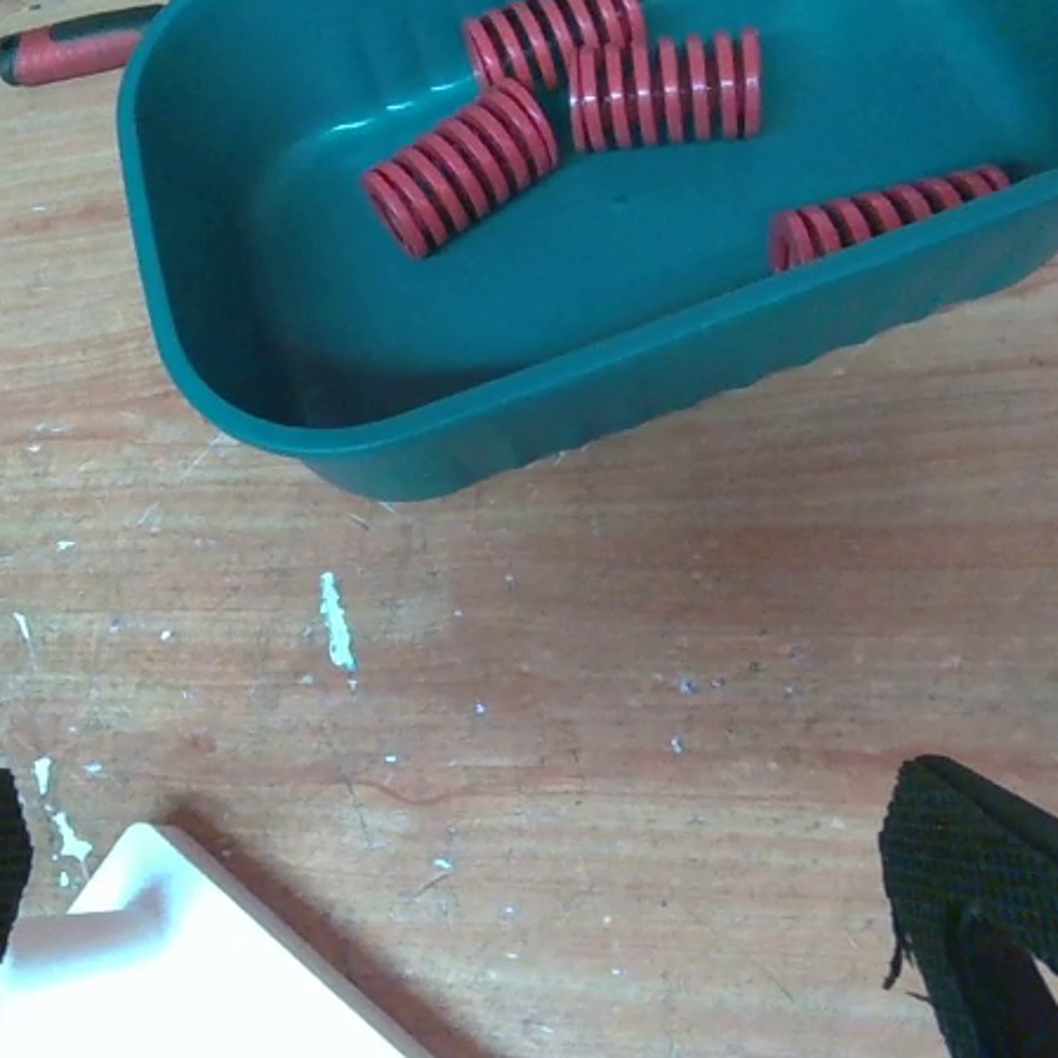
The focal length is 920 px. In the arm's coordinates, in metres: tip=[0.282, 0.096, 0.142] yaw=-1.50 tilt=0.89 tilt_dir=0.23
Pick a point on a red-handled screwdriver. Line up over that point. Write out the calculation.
Red-handled screwdriver: pixel (76, 45)
Going straight down, the gripper lands at: (569, 848)
Gap right in the picture ≈ -0.165 m
Gap up in the picture ≈ 0.273 m
Picture right, in the arm's axes = (cos(yaw), sin(yaw)) = (cos(-1.50), sin(-1.50)) = (0.071, -0.997)
Picture up, in the arm's axes = (-sin(yaw), cos(yaw)) = (0.997, 0.071)
Move = gap right × picture right + gap up × picture up = -0.165 × (0.071, -0.997) + 0.273 × (0.997, 0.071) = (0.260, 0.184) m
Target = tip + move = (0.282, 0.096) + (0.260, 0.184) = (0.542, 0.280) m
Distance to move = √(0.260² + 0.184²) = 0.319 m
Already lined up (within 0.02 m)? 0.319 ≥ 0.02, so no
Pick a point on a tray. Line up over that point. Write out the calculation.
Tray: pixel (406, 432)
Going straight down, the gripper lands at: (569, 848)
Gap right in the picture ≈ -0.024 m
Gap up in the picture ≈ 0.077 m
Picture right, in the arm's axes = (cos(yaw), sin(yaw)) = (cos(-1.50), sin(-1.50)) = (0.071, -0.997)
Picture up, in the arm's axes = (-sin(yaw), cos(yaw)) = (0.997, 0.071)
Move = gap right × picture right + gap up × picture up = -0.024 × (0.071, -0.997) + 0.077 × (0.997, 0.071) = (0.075, 0.029) m
Target = tip + move = (0.282, 0.096) + (0.075, 0.029) = (0.357, 0.125) m
Distance to move = √(0.075² + 0.029²) = 0.080 m
Already lined up (within 0.02 m)? 0.080 ≥ 0.02, so no
